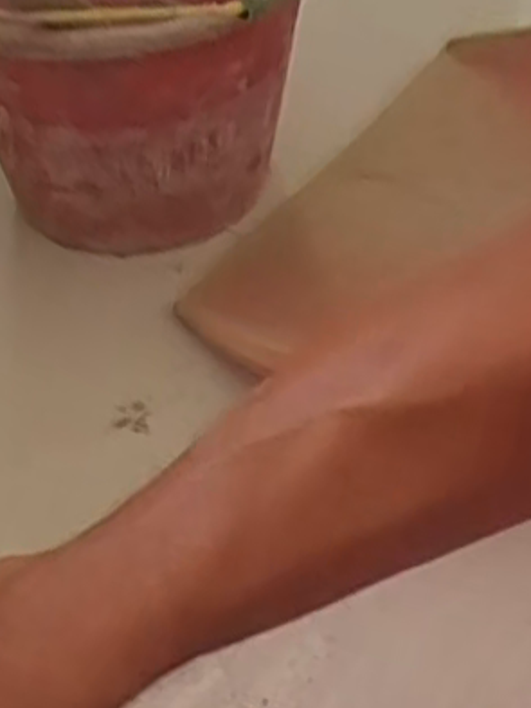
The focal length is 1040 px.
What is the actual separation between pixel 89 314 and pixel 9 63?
0.162 m

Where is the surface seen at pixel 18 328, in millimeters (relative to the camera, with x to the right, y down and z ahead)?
(-164, -16, 697)

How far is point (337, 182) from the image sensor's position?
78.8 centimetres

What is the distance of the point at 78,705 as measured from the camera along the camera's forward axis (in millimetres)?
304

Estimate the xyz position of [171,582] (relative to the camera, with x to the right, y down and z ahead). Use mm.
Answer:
(-27, 67, 299)

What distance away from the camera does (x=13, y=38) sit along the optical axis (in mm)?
604

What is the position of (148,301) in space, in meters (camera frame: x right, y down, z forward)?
(-0.079, -0.033, 0.713)

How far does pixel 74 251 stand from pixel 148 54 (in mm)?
190

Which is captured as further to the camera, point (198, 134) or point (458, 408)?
point (198, 134)

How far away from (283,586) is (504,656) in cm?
28.0

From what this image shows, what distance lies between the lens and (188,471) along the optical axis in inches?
12.20

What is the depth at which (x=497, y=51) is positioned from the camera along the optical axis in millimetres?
857

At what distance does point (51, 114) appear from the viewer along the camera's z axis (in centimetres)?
65.1

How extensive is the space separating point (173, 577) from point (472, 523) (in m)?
0.093

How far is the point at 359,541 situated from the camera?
0.992 feet

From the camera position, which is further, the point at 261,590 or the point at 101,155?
the point at 101,155

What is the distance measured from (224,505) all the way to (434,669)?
28.5 cm

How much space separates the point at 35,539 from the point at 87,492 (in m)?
0.042

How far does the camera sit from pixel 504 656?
0.538 m

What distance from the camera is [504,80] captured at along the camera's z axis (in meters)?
0.851
